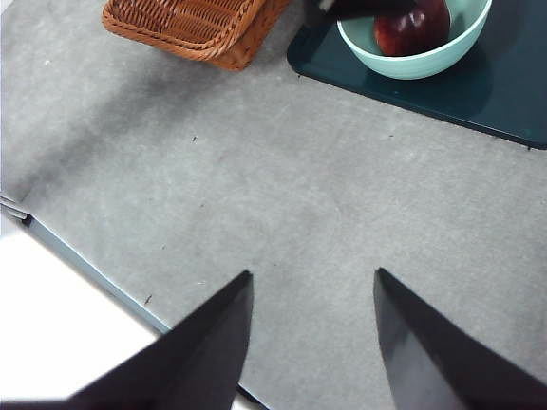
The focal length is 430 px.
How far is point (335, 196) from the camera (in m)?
0.353
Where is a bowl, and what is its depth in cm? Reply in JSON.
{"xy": [456, 3], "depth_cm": 36.1}
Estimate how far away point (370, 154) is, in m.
0.359
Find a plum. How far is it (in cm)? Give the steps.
Pixel: (418, 16)
Edges: (373, 31), (446, 7)
Size in pixels = √((446 - 373)² + (31 - 7)²) = 77 px
Actual size ≈ 5.8 cm
Distance from the camera = focal length × actual size / size in pixels = 430 × 5.8 / 77 = 32.4 cm
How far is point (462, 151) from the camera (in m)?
0.333
